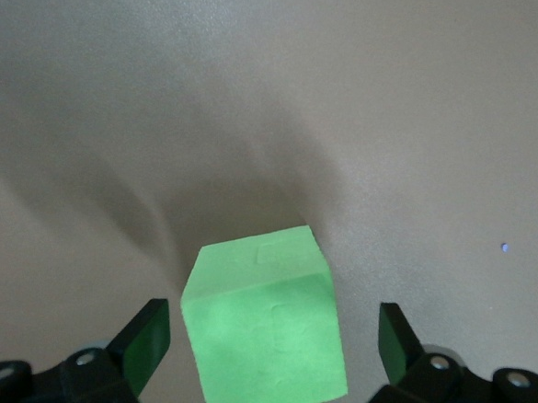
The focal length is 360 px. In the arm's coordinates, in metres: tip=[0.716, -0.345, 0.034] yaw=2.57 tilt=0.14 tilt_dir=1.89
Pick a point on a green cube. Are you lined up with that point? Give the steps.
Green cube: pixel (262, 325)
Going straight down, the gripper lands at: (274, 320)
Error right in the image ≈ -0.005 m
Error up in the image ≈ 0.012 m
Image right, in the arm's axes = (cos(yaw), sin(yaw)) = (cos(2.57), sin(2.57)) = (-0.841, 0.541)
Image up, in the arm's axes = (-sin(yaw), cos(yaw)) = (-0.541, -0.841)
Move = error right · image right + error up · image up = -0.005 · (-0.841, 0.541) + 0.012 · (-0.541, -0.841) = (-0.002, -0.013) m
Goal = tip + move = (0.716, -0.345) + (-0.002, -0.013) = (0.714, -0.358) m
Length of the move = √((-0.002)² + (-0.013)²) = 0.013 m
Lined up (within 0.02 m)? 0.013 < 0.02, so yes
